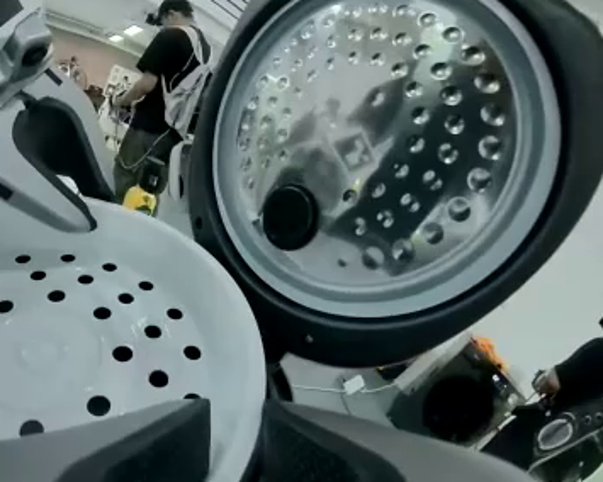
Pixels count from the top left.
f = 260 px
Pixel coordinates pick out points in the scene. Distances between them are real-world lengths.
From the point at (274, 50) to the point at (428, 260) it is 196 millimetres.
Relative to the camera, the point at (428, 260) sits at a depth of 133 millimetres.
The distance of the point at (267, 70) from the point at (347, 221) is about 145 millimetres.
